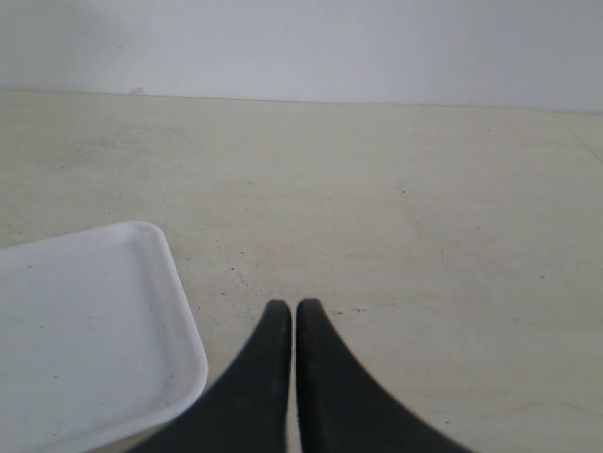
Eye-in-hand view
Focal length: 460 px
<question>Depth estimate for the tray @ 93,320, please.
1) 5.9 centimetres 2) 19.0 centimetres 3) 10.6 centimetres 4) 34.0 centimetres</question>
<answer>4) 34.0 centimetres</answer>
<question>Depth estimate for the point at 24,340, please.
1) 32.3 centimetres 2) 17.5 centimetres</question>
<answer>1) 32.3 centimetres</answer>
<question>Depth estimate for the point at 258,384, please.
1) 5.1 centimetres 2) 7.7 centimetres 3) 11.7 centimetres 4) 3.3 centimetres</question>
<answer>2) 7.7 centimetres</answer>
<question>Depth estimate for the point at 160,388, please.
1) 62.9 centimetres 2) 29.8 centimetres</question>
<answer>2) 29.8 centimetres</answer>
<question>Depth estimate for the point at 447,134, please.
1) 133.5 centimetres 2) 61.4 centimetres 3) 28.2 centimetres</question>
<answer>2) 61.4 centimetres</answer>
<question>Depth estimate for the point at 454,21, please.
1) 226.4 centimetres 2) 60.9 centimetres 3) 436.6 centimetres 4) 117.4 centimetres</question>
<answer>2) 60.9 centimetres</answer>
